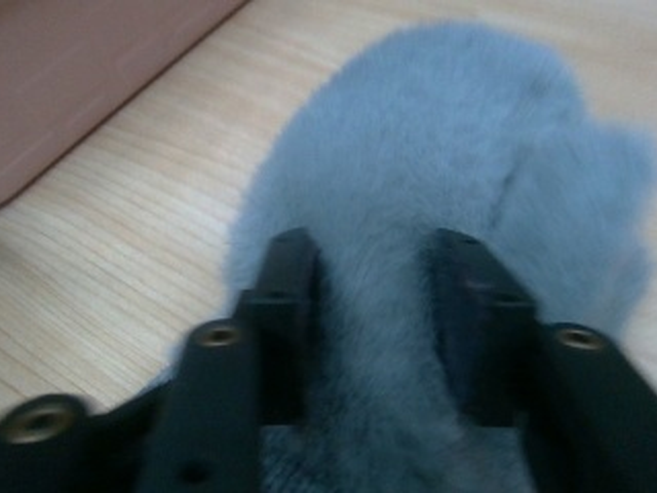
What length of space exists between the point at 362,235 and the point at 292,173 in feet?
0.096

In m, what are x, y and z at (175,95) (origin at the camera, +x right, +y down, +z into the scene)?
(-0.082, -0.081, 0.238)

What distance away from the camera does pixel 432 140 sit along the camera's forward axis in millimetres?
115

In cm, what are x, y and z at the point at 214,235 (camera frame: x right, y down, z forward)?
(-4.8, -0.5, 18.8)

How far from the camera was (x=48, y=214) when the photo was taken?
0.664 feet

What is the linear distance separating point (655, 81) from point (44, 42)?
0.275 m

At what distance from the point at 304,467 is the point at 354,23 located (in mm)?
245

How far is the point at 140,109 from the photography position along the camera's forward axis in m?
0.235

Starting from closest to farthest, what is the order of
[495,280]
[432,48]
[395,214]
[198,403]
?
[198,403] < [495,280] < [395,214] < [432,48]

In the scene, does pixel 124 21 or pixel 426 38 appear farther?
pixel 124 21

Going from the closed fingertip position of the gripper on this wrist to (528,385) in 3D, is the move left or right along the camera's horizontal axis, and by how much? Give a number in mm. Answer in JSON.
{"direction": "right", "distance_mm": 22}

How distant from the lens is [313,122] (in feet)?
0.425

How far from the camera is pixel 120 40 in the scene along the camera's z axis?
0.214 m

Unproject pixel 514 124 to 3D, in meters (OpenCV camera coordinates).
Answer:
(0.049, -0.033, 0.118)

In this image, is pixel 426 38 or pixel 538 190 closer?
pixel 538 190

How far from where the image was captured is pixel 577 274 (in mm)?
105

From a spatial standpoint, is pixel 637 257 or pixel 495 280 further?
pixel 637 257

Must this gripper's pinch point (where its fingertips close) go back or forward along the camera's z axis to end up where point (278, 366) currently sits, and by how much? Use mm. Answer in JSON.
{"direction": "back", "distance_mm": 39}

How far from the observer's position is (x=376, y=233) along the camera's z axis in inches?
4.01

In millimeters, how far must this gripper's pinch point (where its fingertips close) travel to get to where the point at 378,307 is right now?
18

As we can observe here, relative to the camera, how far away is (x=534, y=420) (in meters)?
0.065

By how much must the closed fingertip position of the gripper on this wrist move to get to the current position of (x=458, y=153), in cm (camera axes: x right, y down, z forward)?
(2.5, -3.0, 0.1)

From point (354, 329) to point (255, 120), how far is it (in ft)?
0.515

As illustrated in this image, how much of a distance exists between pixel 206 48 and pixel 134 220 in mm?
122

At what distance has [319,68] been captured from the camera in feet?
0.784

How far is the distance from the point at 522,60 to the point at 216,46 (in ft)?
0.621

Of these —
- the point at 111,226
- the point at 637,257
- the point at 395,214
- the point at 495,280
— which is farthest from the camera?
the point at 111,226
